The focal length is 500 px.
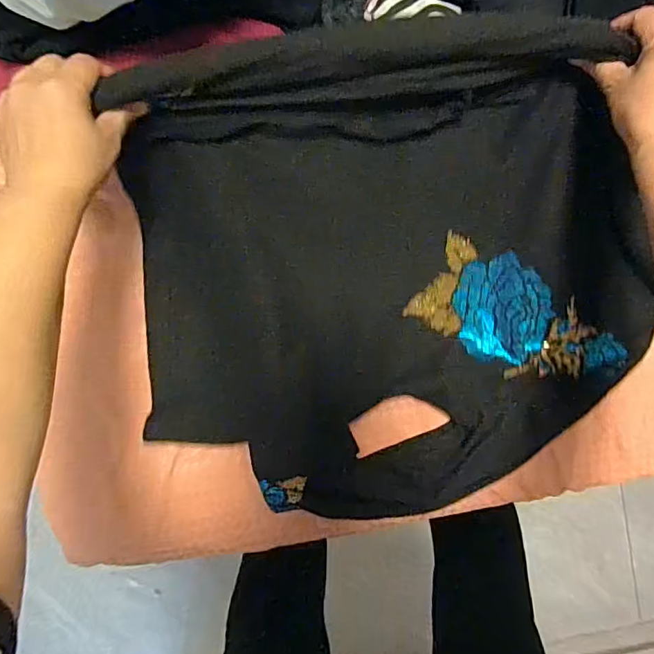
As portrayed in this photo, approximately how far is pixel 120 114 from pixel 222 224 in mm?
149

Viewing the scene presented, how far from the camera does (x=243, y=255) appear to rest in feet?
1.701

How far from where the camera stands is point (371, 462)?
1.824 feet

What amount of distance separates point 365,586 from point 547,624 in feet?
1.649

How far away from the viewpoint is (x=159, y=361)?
1.841 ft

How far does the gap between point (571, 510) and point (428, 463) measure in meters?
0.738

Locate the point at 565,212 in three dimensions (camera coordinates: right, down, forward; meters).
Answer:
(0.237, -0.114, 0.466)

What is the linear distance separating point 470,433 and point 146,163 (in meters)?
0.429

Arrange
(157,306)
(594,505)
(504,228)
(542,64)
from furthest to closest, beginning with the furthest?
(594,505), (157,306), (504,228), (542,64)

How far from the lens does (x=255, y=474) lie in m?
0.558

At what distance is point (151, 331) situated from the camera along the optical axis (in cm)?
55.8

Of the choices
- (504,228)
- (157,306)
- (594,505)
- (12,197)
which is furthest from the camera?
(594,505)

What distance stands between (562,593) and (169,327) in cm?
100.6

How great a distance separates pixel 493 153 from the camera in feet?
1.470

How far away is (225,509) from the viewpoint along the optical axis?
1.875 feet

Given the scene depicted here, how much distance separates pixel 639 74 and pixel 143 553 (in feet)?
2.103

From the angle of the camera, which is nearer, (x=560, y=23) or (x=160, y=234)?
(x=560, y=23)

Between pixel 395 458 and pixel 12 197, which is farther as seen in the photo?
pixel 395 458

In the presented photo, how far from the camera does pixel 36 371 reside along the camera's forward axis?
306 mm

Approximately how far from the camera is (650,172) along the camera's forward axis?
0.317 metres

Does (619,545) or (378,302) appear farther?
(619,545)

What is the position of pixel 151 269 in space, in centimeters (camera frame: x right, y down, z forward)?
(-18.2, -6.5, 54.5)

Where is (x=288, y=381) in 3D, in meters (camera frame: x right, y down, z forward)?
(-0.037, 0.054, 0.551)
